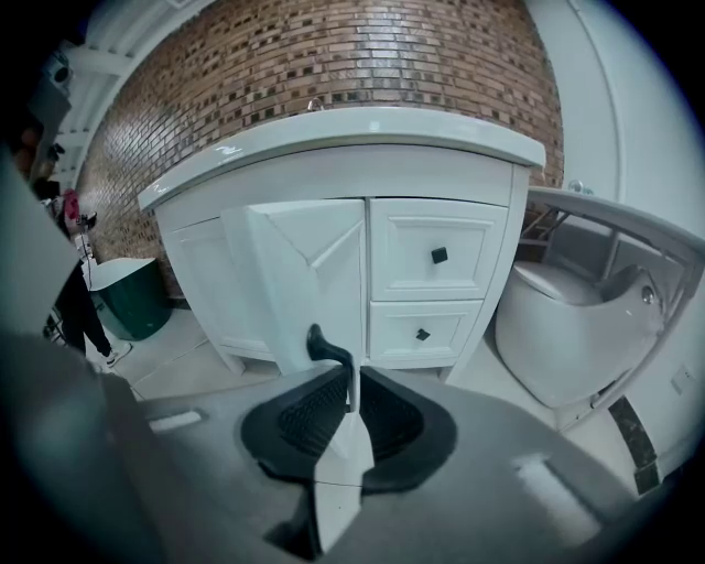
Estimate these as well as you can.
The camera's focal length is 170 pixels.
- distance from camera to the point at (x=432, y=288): 352mm
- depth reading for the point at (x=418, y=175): 246mm
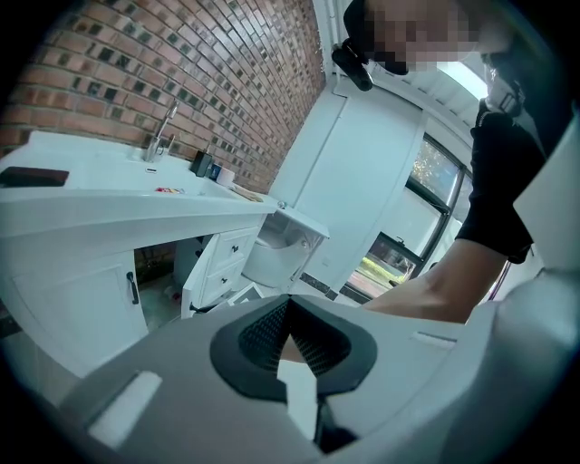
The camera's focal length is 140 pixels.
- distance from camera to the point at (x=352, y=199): 1437mm
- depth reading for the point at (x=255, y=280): 1254mm
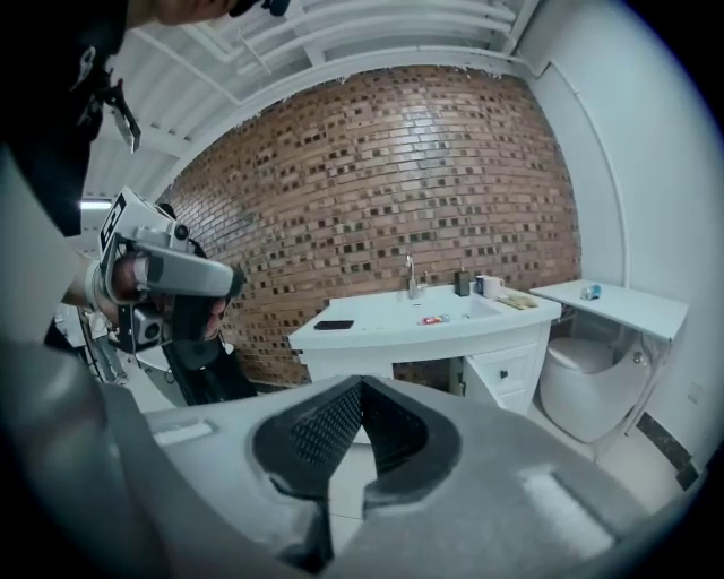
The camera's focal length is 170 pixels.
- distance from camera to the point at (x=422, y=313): 839mm
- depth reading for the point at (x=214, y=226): 1127mm
